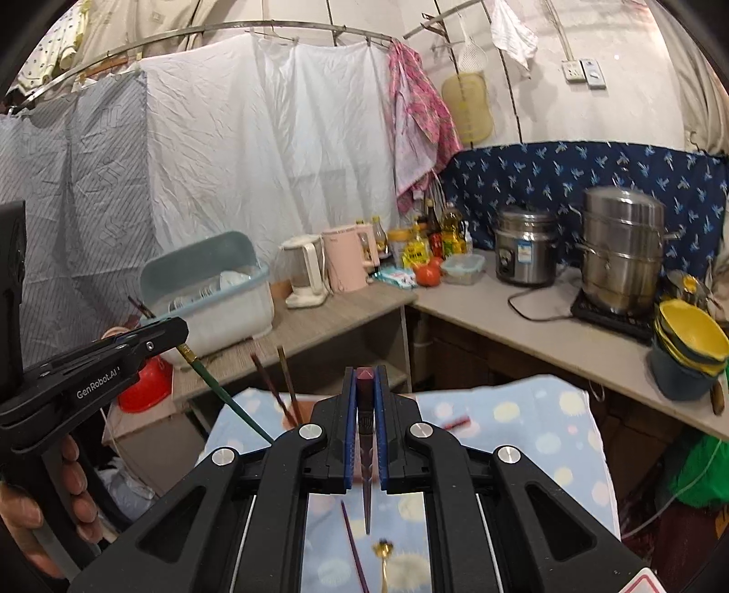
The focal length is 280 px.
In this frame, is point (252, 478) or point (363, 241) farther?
point (363, 241)

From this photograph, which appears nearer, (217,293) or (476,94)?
(217,293)

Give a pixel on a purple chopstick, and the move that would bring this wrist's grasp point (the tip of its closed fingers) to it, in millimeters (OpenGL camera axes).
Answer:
(353, 548), offset (-19, -301, -161)

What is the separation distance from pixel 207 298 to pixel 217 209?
0.379 metres

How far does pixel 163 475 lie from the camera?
625 mm

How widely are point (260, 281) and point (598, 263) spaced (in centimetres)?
92.0

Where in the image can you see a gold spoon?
[382,551]

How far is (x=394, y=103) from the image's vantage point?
111.0cm

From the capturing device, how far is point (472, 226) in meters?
1.370

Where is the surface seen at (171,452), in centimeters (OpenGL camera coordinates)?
(-59.6, -44.4, -63.0)

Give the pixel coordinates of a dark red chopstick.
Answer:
[365,438]

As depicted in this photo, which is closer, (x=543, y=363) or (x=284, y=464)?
(x=284, y=464)

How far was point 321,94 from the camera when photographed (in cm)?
93.5

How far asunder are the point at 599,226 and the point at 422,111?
3.152 ft

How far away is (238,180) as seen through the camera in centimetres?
84.7

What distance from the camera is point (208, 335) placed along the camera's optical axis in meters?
0.695

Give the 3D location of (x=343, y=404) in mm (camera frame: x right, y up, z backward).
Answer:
(-8, -33, -92)

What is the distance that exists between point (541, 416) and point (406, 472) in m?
0.490

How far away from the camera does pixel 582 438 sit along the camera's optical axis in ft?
1.113

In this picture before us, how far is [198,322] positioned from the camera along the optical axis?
2.177 ft
